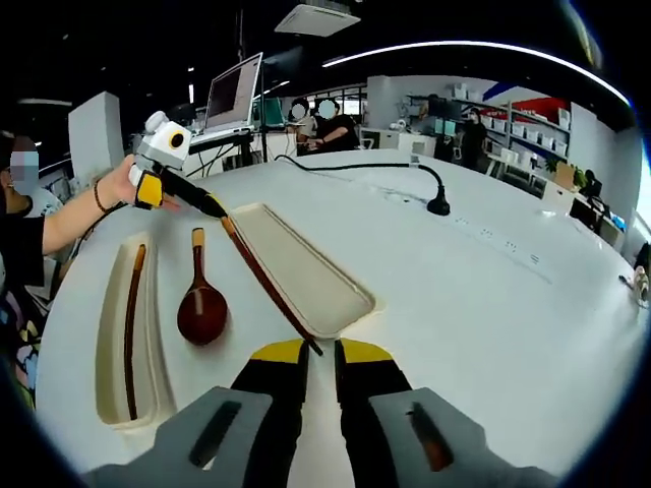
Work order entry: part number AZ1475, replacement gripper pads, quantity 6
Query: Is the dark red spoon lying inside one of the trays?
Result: No, the spoon is lying directly on the table.
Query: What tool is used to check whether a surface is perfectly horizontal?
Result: A spirit level
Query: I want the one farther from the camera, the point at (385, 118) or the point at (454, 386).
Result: the point at (385, 118)
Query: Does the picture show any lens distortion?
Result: Yes, it has a strong wide-angle, fisheye look with dark curved corners.
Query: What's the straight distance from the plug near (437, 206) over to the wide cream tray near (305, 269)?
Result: 218 mm
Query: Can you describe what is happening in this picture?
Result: A person uses a hand-held gripper to hold one end of a long dark stick over a white table with cream trays and a dark red spoon, while another gripper's jaws are near the stick's other end.
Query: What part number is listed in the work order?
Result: The part number listed is AZ1475.
